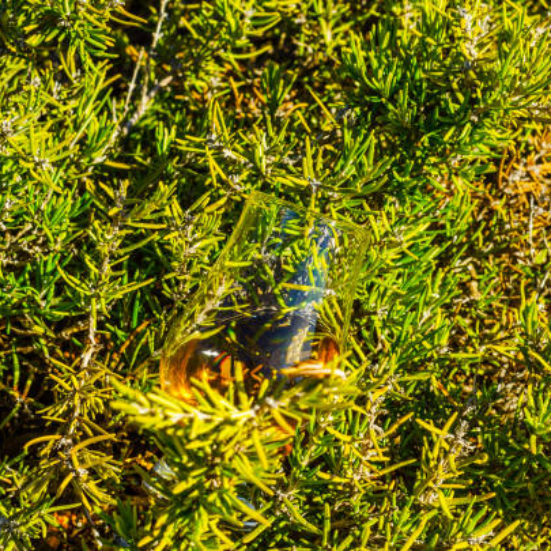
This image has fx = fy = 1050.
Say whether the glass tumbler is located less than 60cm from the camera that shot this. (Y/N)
Y.

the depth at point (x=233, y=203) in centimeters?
50cm.

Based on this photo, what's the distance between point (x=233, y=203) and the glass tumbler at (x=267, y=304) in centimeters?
7cm.

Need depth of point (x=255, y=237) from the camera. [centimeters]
45cm.

